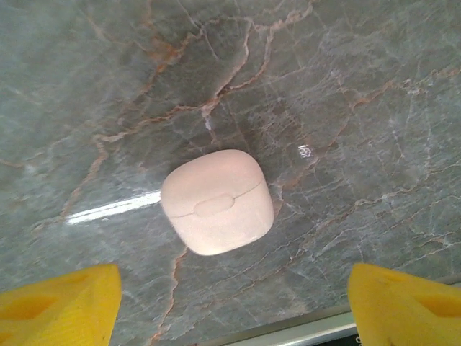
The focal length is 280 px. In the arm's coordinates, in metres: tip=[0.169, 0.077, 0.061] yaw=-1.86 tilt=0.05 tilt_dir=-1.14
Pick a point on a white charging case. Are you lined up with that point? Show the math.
White charging case: pixel (217, 202)
Going straight down, the gripper lands at: (231, 226)
Gap right in the image ≈ -0.006 m
Gap up in the image ≈ 0.013 m
Image right, in the arm's axes = (cos(yaw), sin(yaw)) = (cos(-1.86), sin(-1.86)) = (-0.285, -0.958)
Image up, in the arm's axes = (-sin(yaw), cos(yaw)) = (0.958, -0.285)
Move = gap right × image right + gap up × image up = -0.006 × (-0.285, -0.958) + 0.013 × (0.958, -0.285) = (0.014, 0.002) m
New position = tip + move = (0.169, 0.077) + (0.014, 0.002) = (0.183, 0.079) m
Distance to move = √(0.014² + 0.002²) = 0.014 m
Lined up (within 0.02 m)? 0.014 < 0.02, so yes
